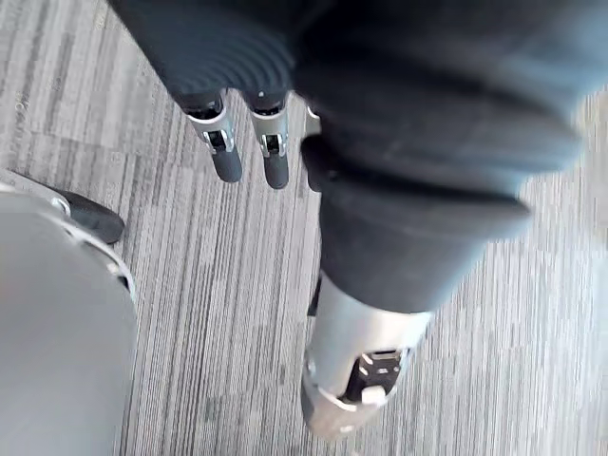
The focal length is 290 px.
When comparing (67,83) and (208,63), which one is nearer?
(208,63)

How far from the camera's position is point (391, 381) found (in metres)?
0.134

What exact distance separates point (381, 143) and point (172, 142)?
0.597 m

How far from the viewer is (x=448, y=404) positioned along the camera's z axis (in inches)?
43.31

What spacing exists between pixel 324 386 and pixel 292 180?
1.952ft

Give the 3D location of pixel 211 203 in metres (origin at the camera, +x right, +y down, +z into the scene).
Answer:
(-0.210, -0.066, 0.595)

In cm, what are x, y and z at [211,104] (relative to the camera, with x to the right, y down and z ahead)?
(-3.7, -4.7, 10.4)

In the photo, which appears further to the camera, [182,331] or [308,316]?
[308,316]

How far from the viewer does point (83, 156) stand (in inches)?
19.02

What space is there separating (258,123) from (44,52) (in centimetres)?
56.2

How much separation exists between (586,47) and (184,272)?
616 mm

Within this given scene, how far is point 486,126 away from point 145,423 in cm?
71.1

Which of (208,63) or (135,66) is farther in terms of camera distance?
(135,66)

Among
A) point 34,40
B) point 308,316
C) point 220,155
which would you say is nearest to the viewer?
point 220,155

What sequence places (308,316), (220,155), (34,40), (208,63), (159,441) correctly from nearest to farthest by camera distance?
(208,63) → (220,155) → (34,40) → (159,441) → (308,316)

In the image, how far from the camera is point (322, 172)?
2.39 inches

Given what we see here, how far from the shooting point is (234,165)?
184 millimetres

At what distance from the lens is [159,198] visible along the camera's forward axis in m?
0.543

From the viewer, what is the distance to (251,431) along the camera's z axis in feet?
2.150

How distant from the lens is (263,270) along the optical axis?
2.175 feet

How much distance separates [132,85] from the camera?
516 mm

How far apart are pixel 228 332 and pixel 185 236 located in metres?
0.227

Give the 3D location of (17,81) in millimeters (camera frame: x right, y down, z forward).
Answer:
(-457, -238, 436)
